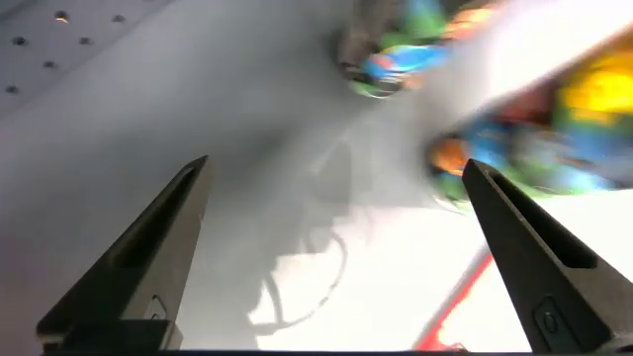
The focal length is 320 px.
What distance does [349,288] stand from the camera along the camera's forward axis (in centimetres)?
20.6

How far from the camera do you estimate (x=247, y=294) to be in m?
0.196

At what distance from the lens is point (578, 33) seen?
27.6cm

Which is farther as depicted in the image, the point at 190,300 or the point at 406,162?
the point at 406,162

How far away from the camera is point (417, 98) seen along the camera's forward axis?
23.8 centimetres

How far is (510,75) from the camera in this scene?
25.5 centimetres

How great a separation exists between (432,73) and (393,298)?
0.542ft

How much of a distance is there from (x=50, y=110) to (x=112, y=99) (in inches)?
1.40

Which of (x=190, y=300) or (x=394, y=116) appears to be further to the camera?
(x=394, y=116)

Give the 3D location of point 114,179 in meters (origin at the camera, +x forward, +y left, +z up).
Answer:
(0.197, 0.125, 0.003)

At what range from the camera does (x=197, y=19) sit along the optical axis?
22.4 cm

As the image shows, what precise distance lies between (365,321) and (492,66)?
21.5 cm

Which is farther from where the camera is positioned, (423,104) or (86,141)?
(423,104)

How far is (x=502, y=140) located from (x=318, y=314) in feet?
0.466

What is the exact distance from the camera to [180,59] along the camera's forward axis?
0.217m

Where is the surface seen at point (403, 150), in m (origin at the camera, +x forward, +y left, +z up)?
(0.230, -0.060, 0.023)

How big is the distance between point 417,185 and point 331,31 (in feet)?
0.421

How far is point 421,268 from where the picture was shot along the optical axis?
215mm

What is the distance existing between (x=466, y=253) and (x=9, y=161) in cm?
29.2

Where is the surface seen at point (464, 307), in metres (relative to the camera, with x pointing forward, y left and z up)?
(0.217, -0.098, -0.083)

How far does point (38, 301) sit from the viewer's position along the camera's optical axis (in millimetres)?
178
